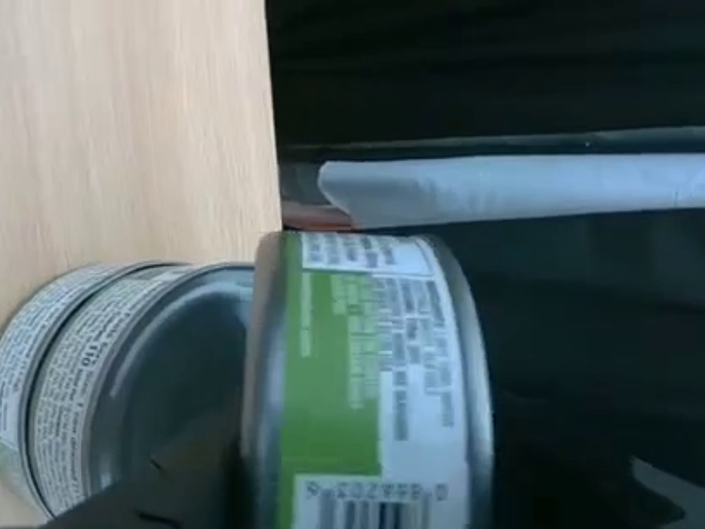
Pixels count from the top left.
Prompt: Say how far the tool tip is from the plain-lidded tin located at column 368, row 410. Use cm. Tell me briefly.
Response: It measures 3.0 cm.

